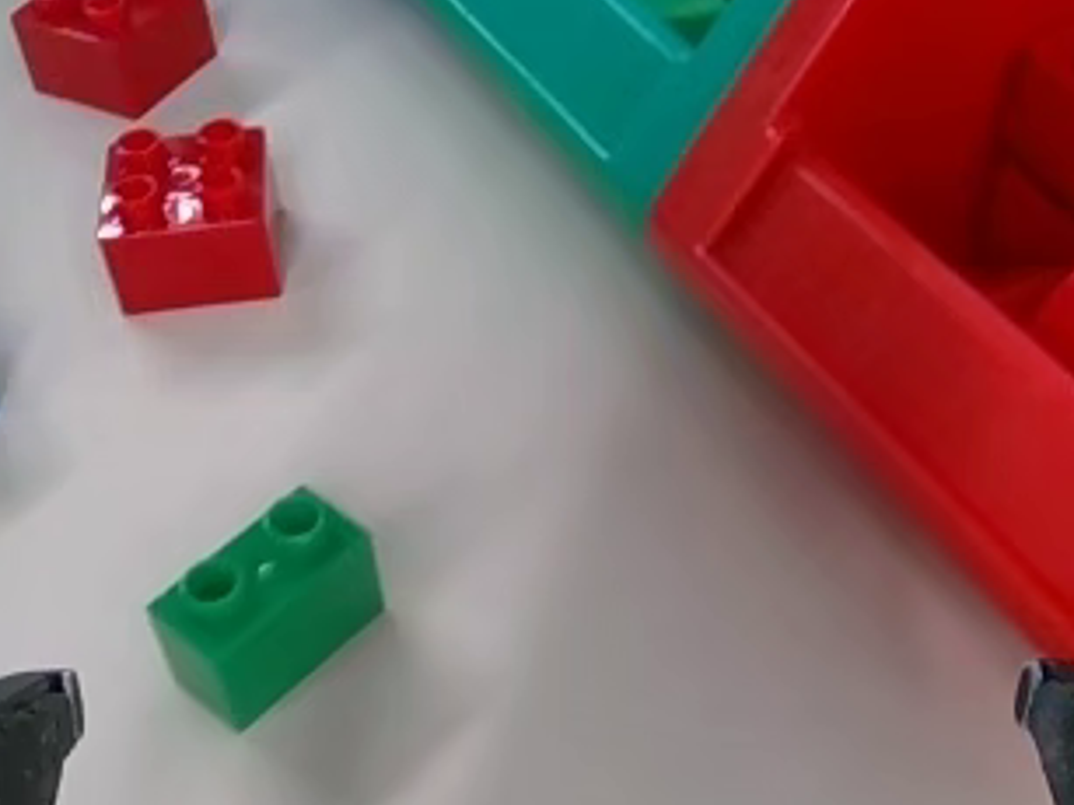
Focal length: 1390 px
Compute the real length of the green block. Measure in cm. Number only.
3.7
depth of the green block
Measure in cm. Number only.
20.5
will need to grip the green block, how wide is it
Measure in cm. Number only.
2.4
